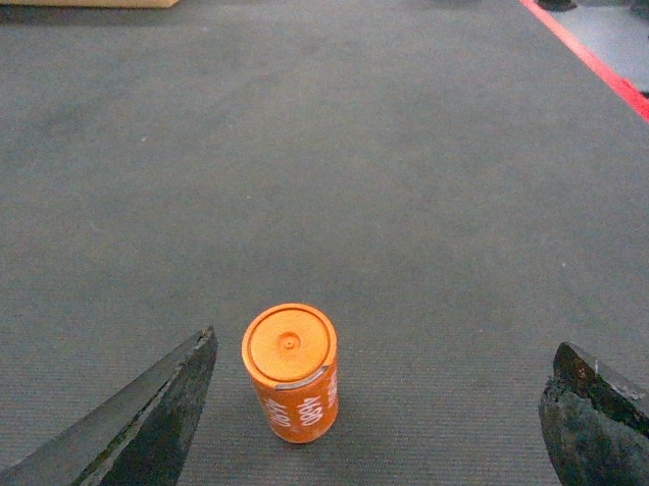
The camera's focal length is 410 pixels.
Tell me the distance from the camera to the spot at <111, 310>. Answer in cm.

About 31.4cm

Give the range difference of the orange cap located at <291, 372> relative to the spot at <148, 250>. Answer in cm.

About -17.5cm

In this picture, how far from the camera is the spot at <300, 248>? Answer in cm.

About 35.9cm

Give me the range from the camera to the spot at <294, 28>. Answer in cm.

About 81.3cm

